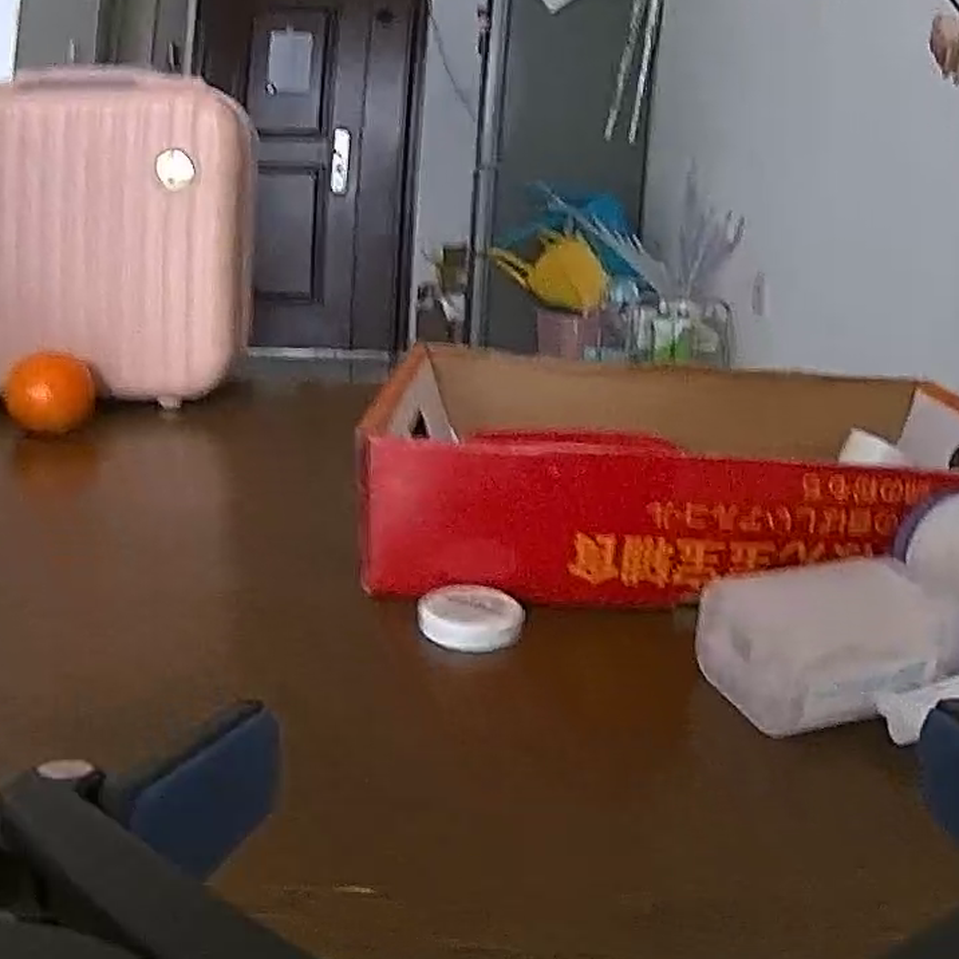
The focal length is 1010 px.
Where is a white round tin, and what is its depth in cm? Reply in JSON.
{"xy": [473, 619], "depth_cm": 38.0}
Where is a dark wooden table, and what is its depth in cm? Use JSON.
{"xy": [72, 643], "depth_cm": 34.1}
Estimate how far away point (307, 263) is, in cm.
477.4
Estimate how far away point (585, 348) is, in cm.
279.1
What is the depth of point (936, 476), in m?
0.411
